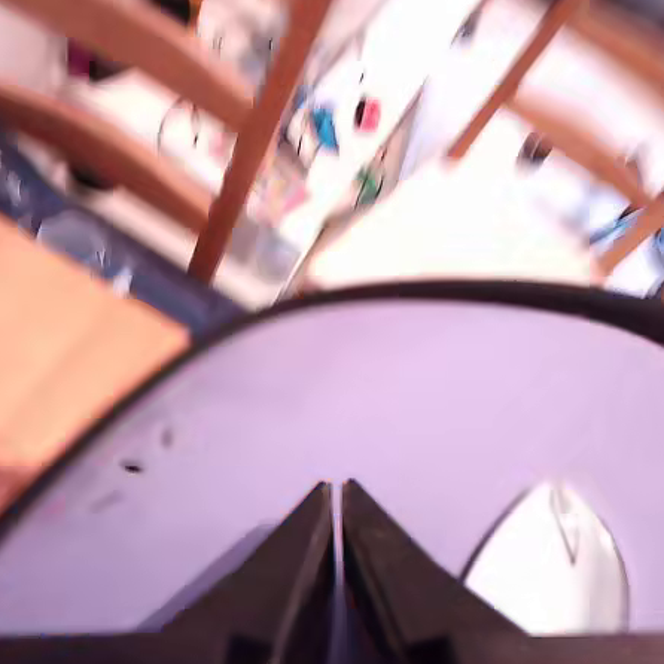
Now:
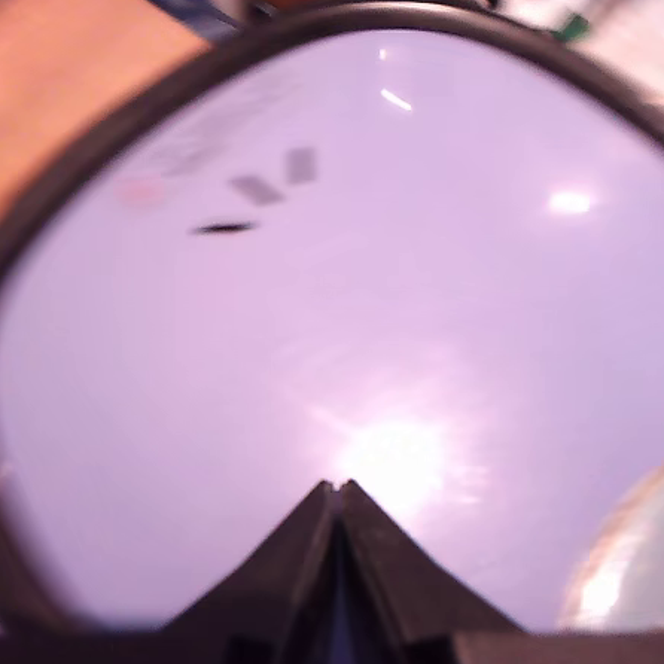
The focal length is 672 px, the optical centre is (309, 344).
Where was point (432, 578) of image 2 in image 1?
on the gripper
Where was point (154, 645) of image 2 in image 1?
on the gripper
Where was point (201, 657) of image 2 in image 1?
on the gripper
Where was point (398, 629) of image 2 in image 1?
on the gripper
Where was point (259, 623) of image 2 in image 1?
on the gripper
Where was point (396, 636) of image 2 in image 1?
on the gripper
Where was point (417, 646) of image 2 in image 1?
on the gripper
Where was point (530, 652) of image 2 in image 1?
on the gripper
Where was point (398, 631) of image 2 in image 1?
on the gripper
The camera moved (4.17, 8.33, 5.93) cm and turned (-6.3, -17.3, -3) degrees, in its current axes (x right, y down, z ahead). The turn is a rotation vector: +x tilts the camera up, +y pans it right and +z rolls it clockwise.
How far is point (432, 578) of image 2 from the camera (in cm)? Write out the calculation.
In image 1: it moves with the camera, so can't triangulate
Depth by eye: about 9.2 cm
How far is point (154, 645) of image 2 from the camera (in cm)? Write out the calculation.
In image 1: it moves with the camera, so can't triangulate
Depth by eye: about 5.8 cm
